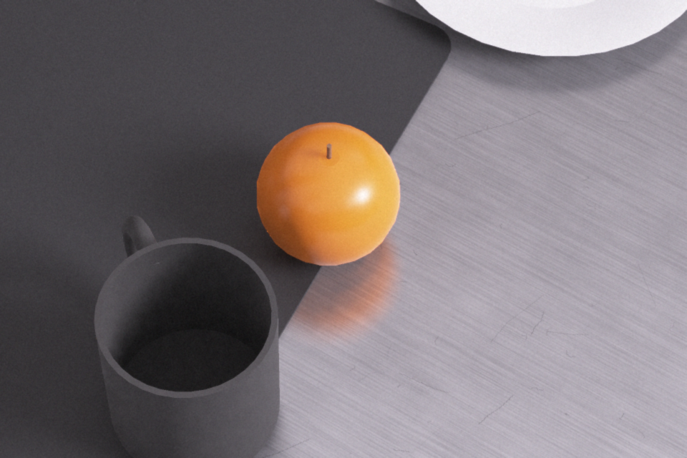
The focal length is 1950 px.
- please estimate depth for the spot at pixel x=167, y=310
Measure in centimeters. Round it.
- ~96 cm
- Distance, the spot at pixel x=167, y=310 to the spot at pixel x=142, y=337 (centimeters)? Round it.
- ~2 cm
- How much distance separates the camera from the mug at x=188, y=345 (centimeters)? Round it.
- ~97 cm
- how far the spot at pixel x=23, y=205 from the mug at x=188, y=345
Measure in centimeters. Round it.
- ~12 cm
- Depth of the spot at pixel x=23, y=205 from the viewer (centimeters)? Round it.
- ~102 cm
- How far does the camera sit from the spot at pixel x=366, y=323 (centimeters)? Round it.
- ~99 cm
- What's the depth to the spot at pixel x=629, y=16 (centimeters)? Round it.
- ~108 cm
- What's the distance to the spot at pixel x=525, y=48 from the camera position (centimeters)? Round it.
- ~106 cm
